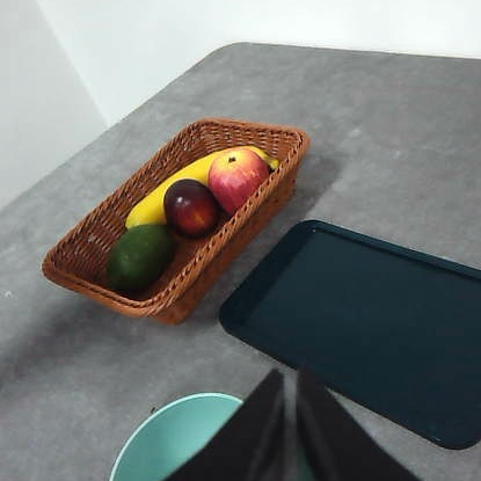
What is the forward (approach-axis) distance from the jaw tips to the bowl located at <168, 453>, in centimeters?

22.0 cm

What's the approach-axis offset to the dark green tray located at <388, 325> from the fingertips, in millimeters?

306 mm

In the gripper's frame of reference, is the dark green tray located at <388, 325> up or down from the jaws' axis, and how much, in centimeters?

14.9 cm down

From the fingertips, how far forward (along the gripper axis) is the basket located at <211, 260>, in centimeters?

36.7 cm

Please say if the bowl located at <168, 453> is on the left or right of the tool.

left

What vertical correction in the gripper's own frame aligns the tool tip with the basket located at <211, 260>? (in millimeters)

111 mm down

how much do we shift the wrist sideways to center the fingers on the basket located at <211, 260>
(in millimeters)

74 mm left

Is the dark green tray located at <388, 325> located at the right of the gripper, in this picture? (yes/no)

yes

